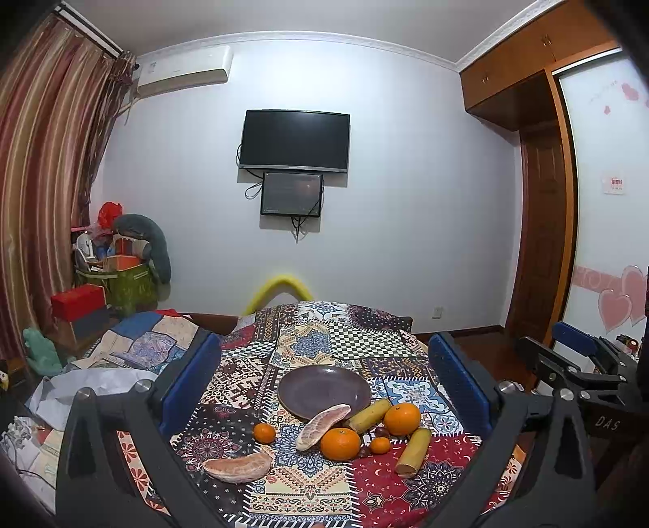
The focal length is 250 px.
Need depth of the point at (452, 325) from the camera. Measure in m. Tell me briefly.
The point at (452, 325) sits about 1.98 m away.
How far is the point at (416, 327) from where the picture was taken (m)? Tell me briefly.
Its depth is about 1.94 m.
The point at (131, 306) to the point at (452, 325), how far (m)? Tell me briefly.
Best guess: 2.52 m.
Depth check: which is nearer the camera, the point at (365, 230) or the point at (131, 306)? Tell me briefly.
Should be the point at (131, 306).
